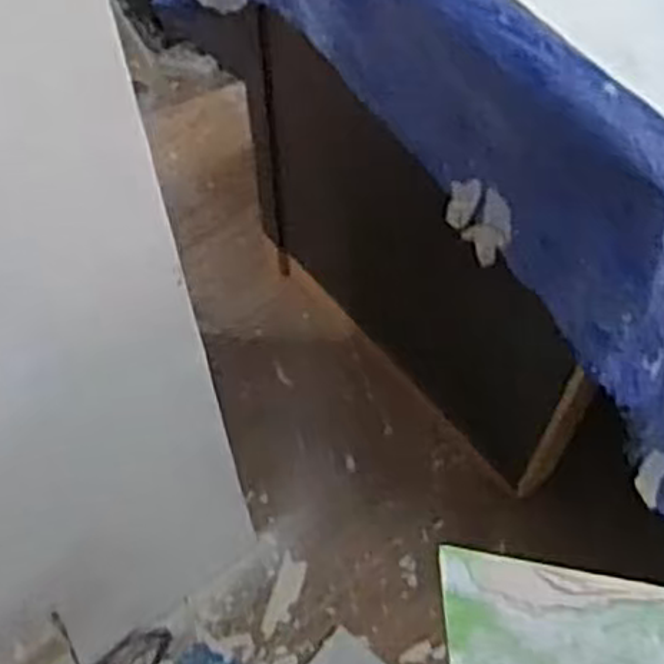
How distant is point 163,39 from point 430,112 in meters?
1.273

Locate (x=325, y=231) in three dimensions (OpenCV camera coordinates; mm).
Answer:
(-13, -187, 1823)

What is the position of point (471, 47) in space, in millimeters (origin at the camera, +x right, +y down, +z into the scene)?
(132, -270, 946)

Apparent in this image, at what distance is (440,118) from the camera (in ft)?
3.493

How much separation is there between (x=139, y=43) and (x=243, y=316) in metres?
0.702

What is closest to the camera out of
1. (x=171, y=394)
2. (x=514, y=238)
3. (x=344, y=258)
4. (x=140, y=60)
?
(x=514, y=238)

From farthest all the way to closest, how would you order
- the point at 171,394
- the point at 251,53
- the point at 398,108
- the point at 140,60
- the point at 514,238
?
the point at 140,60
the point at 171,394
the point at 251,53
the point at 398,108
the point at 514,238

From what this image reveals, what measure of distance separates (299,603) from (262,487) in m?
0.203

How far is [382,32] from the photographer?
3.479ft

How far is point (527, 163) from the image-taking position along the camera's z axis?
0.953m

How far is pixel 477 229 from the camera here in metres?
1.075

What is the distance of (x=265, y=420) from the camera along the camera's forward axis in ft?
5.644

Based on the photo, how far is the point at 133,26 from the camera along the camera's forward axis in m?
2.134

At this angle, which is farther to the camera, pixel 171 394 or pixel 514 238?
pixel 171 394

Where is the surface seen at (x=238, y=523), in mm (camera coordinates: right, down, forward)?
(-157, 319, 1636)

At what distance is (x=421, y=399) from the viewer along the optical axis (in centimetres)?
175.9

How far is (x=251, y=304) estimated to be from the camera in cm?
194.9

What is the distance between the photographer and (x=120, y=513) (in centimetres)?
161.2

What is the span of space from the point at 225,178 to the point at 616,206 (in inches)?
51.21

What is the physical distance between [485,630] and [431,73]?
0.605 meters

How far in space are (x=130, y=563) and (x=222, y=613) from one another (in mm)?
174

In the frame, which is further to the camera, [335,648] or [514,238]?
[335,648]

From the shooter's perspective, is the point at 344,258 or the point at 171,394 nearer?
the point at 171,394
